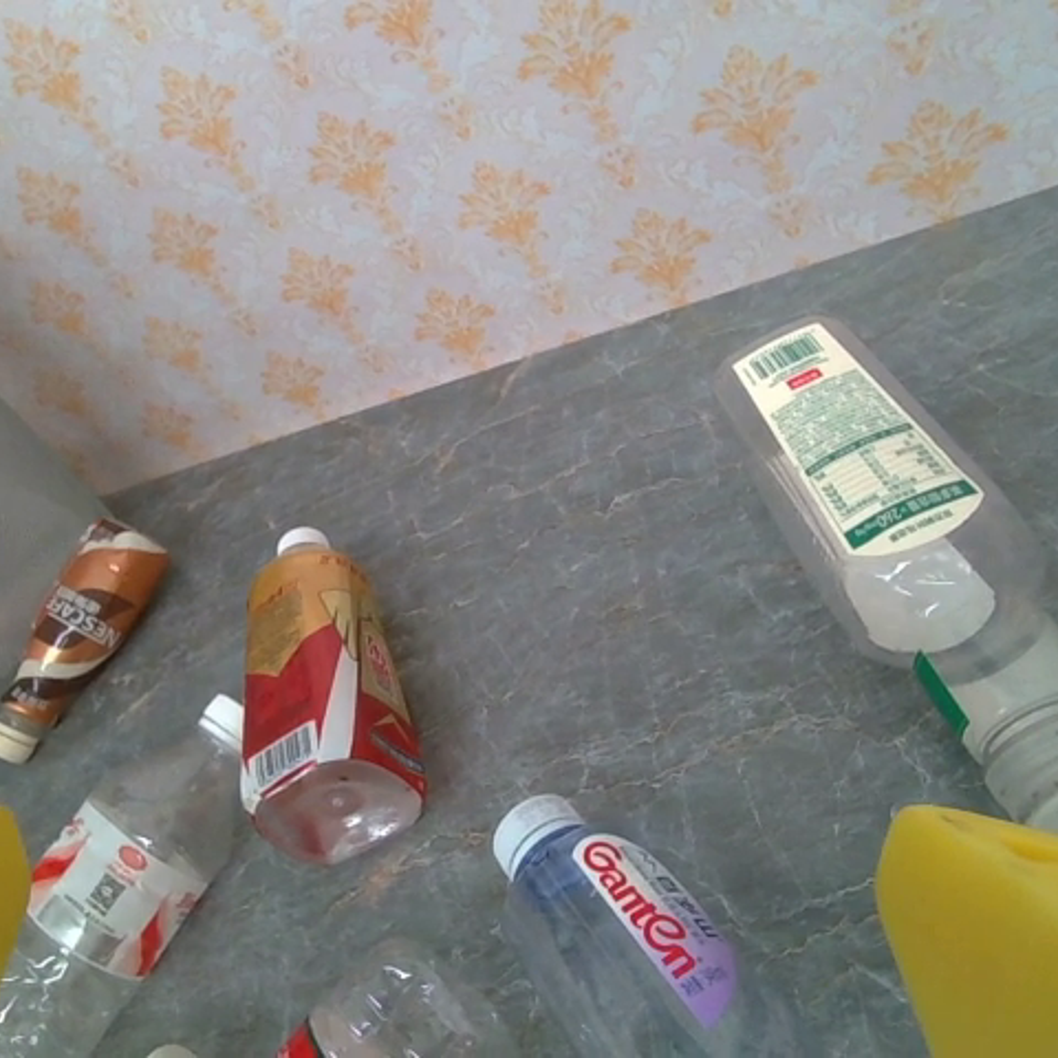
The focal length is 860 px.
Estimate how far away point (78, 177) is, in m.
0.556
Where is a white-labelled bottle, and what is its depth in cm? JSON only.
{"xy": [849, 452], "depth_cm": 29.2}
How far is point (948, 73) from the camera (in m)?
0.399
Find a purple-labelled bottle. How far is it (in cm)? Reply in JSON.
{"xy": [640, 937], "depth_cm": 23.5}
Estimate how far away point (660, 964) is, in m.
0.227
